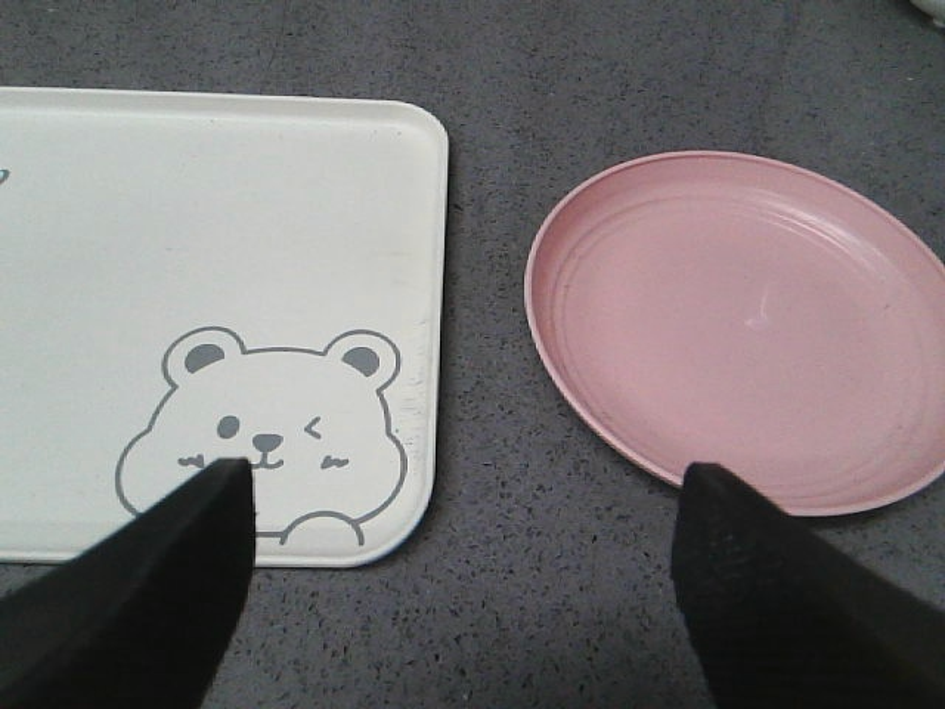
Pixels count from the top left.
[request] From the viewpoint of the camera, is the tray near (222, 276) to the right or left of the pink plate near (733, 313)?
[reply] left
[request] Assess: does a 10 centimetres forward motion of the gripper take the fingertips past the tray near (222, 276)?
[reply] nope
